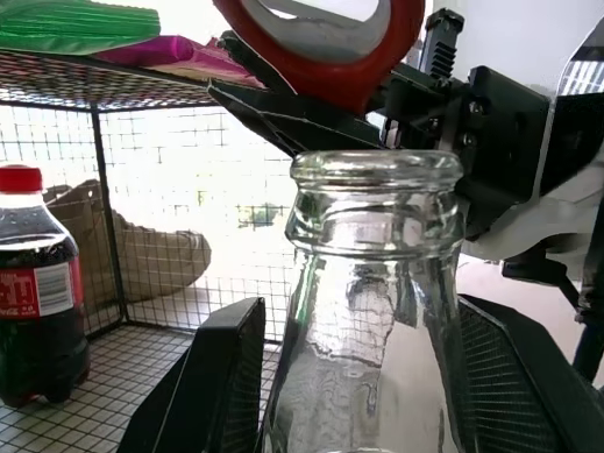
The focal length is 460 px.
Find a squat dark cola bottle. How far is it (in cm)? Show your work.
Location: (22, 250)
Opposite edges: (14, 165), (38, 395)
Apparent size = sqrt((38 - 14)^2 + (395 - 165)^2) = 231 px
Actual size ≈ 15.2 cm
Distance from the camera = focal length * actual size / apparent size = 460 * 15.2 / 231 = 30.3 cm
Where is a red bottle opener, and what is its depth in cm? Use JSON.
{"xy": [307, 49], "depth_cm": 10.4}
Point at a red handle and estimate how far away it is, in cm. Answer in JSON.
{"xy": [346, 93], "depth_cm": 11.1}
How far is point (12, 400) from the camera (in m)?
0.30
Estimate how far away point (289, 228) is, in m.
0.08
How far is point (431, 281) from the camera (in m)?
0.08
